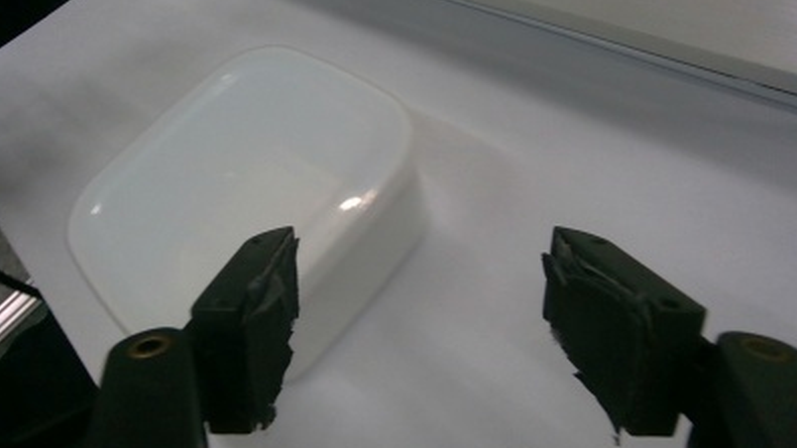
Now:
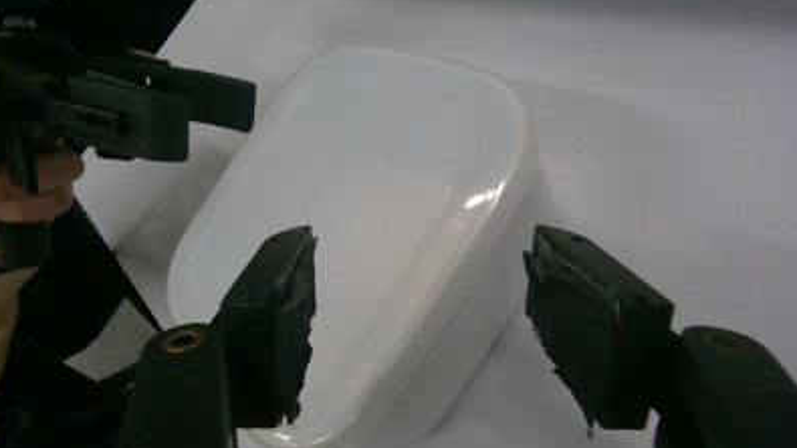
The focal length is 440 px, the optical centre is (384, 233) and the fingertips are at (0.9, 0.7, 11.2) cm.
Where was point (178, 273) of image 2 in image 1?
[84, 219]
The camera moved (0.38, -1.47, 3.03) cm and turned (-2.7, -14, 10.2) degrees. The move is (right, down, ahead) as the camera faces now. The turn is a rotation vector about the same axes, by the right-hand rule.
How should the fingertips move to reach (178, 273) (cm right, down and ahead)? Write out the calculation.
In image 1: (84, 219)
Lens distortion: small
Corrected for the turn = (84, 219) rotated by (2.7, 14, -10.2) degrees = (221, 239)
Shift in x = 221 - 178 = 43 px
Pixels from centre = 221 - 384 = -163 px
Depth = (focal length × move right - pixels from centre × move ahead) / shift = (440 × 0.38 - (-163) × 3.03) / 43 = (167.2 - (-493.89)) / 43 = 661.09 / 43 = 15.4 cm
Right of the camera = (x - centre x) × depth / focal length = (178 - 384) × 15.4 / 440 = -7.2 cm
Down from the camera = (y - centre y) × depth / focal length = (273 - 233) × 15.4 / 440 = 1.4 cm
Offset = (right, down, depth) - fingertips = (-7.2, 1.4, 15.4) - (0.9, 0.7, 11.2) = (-8.1, 0.7, 4.2) cm
Between the fingers? no
